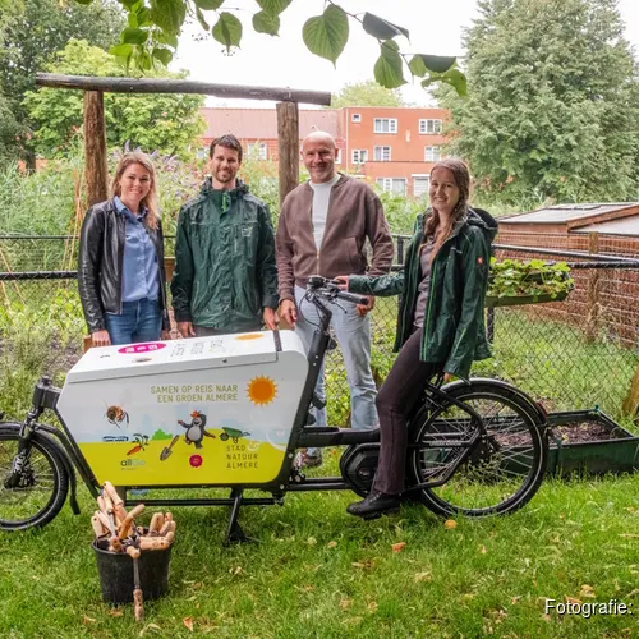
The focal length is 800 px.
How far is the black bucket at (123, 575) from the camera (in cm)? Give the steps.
Opposite edges: (92, 547), (172, 547)
True size ≈ 32.2 cm
Size in pixels = 172 - 92 = 80 px
Depth = focal length * true size / size in pixels = 800 * 32.2 / 80 = 322.0 cm
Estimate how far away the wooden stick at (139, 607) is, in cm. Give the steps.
Opposite edges: (137, 588), (140, 621)
True size ≈ 12.6 cm
Size in pixels = sqrt((140 - 137)^2 + (621 - 588)^2) = 33 px
Depth = focal length * true size / size in pixels = 800 * 12.6 / 33 = 305.5 cm
